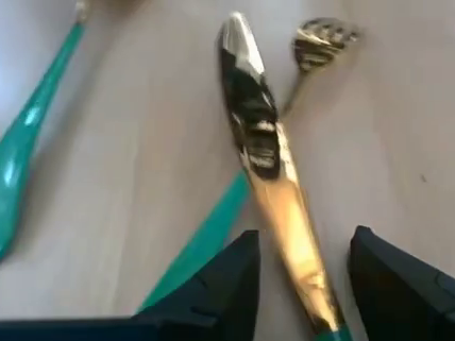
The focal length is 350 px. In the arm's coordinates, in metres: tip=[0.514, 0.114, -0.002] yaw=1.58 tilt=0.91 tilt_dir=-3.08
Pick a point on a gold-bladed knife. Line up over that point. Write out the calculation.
Gold-bladed knife: pixel (272, 197)
Where the gripper would land: (307, 251)
Gap right in the picture ≈ -0.010 m
Gap up in the picture ≈ 0.011 m
Picture right, in the arm's axes = (cos(yaw), sin(yaw)) = (cos(1.58), sin(1.58)) = (-0.009, 1.000)
Picture up, in the arm's axes = (-sin(yaw), cos(yaw)) = (-1.000, -0.009)
Move = gap right × picture right + gap up × picture up = -0.010 × (-0.009, 1.000) + 0.011 × (-1.000, -0.009) = (-0.011, -0.010) m
New position = tip + move = (0.514, 0.114) + (-0.011, -0.010) = (0.503, 0.104) m
Distance to move = √((-0.011)² + (-0.010)²) = 0.015 m
Lined up before moving (within 0.02 m)? 0.015 < 0.02, so yes
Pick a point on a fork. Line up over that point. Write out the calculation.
Fork: pixel (312, 48)
Where the gripper would land: (307, 251)
Gap right in the picture ≈ 0.005 m
Gap up in the picture ≈ 0.072 m
Picture right, in the arm's axes = (cos(yaw), sin(yaw)) = (cos(1.58), sin(1.58)) = (-0.009, 1.000)
Picture up, in the arm's axes = (-sin(yaw), cos(yaw)) = (-1.000, -0.009)
Move = gap right × picture right + gap up × picture up = 0.005 × (-0.009, 1.000) + 0.072 × (-1.000, -0.009) = (-0.072, 0.004) m
New position = tip + move = (0.514, 0.114) + (-0.072, 0.004) = (0.442, 0.118) m
Distance to move = √((-0.072)² + 0.004²) = 0.072 m
Lined up before moving (within 0.02 m)? 0.072 ≥ 0.02, so no
